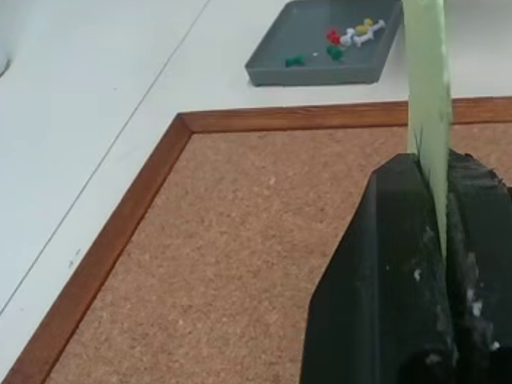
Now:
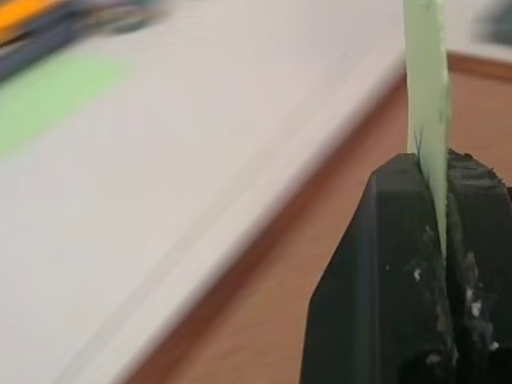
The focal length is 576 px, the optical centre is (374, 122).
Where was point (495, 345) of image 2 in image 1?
on the gripper
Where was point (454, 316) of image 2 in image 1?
on the gripper
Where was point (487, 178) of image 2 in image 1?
on the gripper
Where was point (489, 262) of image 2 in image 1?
on the gripper
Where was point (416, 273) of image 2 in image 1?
on the gripper
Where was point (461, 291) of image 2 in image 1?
on the gripper
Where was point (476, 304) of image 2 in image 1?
on the gripper
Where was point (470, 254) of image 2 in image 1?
on the gripper
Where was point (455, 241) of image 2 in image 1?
on the gripper
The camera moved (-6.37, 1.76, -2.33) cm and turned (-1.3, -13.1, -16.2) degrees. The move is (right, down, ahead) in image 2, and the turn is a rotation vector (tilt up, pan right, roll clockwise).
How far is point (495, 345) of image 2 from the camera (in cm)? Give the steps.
In image 1: it moves with the camera, so can't triangulate
Depth by eye ≈ 5.6 cm
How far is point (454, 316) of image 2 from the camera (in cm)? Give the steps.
In image 1: it moves with the camera, so can't triangulate
Depth by eye ≈ 6.2 cm
